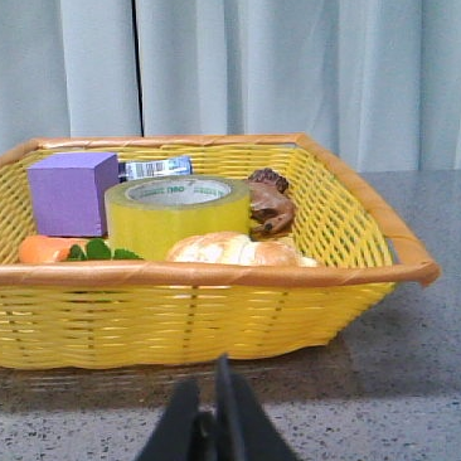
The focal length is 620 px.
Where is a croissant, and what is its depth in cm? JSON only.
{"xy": [222, 246], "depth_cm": 33.0}
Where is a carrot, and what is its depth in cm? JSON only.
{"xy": [37, 248], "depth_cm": 41.3}
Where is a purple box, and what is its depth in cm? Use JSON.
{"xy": [68, 182], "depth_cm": 50.8}
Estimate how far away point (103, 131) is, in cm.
75.7
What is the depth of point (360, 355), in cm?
34.4
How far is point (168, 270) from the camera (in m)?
0.27
